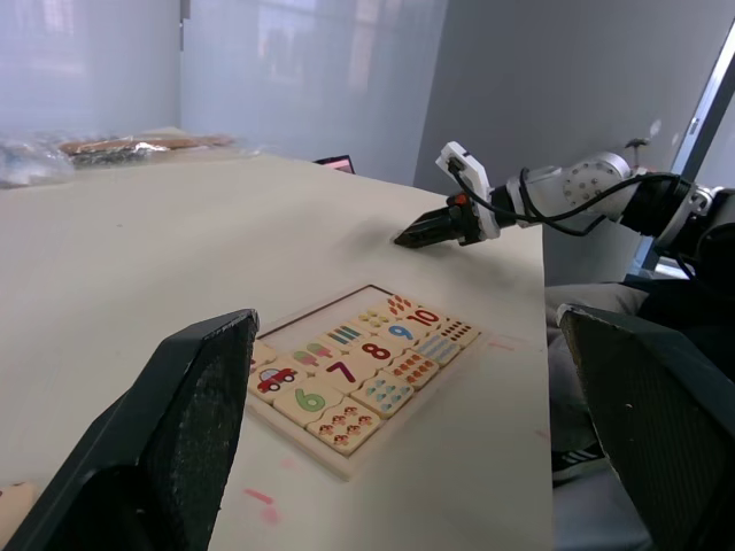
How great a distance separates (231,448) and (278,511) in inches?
5.46

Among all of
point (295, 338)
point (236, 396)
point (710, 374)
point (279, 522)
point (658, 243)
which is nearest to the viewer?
point (710, 374)

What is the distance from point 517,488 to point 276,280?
0.835 ft

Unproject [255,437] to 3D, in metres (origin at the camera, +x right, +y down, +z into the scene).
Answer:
(-0.058, 0.085, 0.235)

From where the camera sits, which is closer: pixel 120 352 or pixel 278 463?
pixel 278 463

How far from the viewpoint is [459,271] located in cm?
49.3

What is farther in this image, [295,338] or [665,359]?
[295,338]

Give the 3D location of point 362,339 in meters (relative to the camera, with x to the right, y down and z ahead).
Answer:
(-0.003, 0.047, 0.332)

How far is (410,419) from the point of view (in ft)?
0.874

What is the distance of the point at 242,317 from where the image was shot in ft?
0.293

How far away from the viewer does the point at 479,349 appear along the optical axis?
13.86 inches

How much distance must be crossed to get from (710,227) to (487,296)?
0.207m

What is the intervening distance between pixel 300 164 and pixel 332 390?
0.648 metres

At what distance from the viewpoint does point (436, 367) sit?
0.315 m

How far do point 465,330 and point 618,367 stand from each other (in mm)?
295

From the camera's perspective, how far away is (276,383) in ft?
0.889

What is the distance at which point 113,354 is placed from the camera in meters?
0.275

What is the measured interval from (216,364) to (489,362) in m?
0.293

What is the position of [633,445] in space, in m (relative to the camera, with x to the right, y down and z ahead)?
(0.044, 0.028, 0.073)

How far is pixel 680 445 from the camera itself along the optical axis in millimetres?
63

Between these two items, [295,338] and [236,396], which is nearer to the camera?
[236,396]

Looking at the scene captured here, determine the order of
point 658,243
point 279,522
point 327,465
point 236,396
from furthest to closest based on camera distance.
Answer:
1. point 658,243
2. point 327,465
3. point 279,522
4. point 236,396

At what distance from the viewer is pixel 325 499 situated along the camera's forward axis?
0.209 meters
